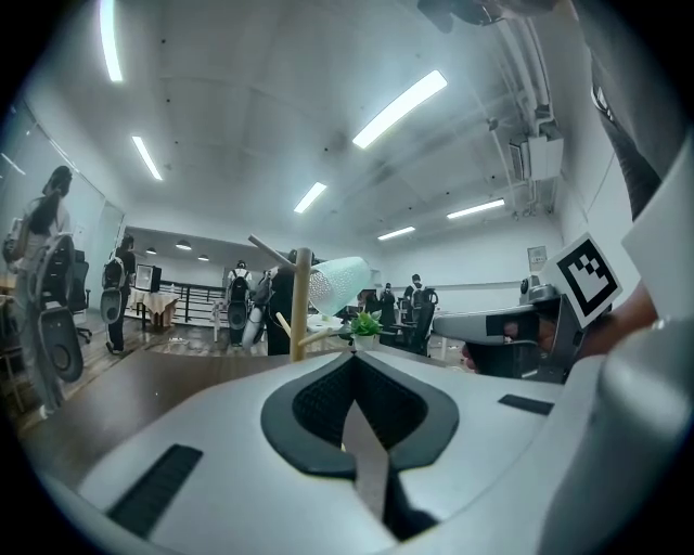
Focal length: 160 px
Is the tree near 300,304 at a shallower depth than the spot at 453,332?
nope
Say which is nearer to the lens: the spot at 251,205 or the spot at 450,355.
spot at 450,355
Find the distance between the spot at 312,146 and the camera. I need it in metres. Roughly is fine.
2.5
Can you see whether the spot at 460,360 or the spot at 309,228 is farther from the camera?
spot at 309,228
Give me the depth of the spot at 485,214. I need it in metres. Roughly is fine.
3.4
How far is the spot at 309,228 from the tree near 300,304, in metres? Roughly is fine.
4.8
